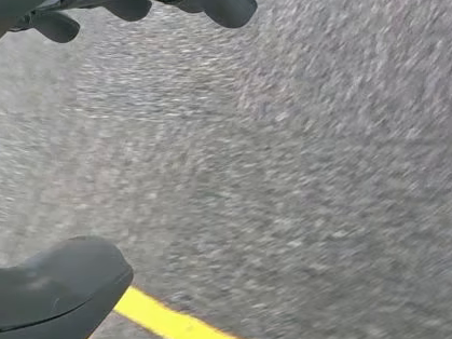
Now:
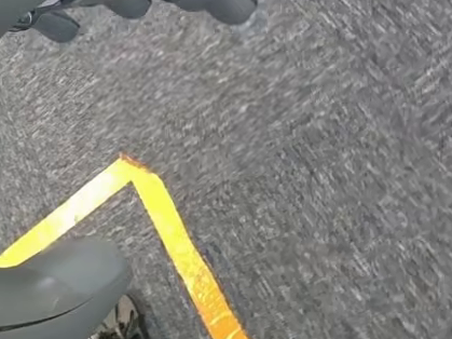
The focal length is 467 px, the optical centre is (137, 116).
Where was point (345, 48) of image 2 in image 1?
moved
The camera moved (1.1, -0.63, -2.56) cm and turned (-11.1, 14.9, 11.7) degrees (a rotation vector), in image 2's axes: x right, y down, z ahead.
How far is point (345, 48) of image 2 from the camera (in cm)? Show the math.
Match in image 1: it moved, so can't triangulate
Depth ≈ 11.1 cm
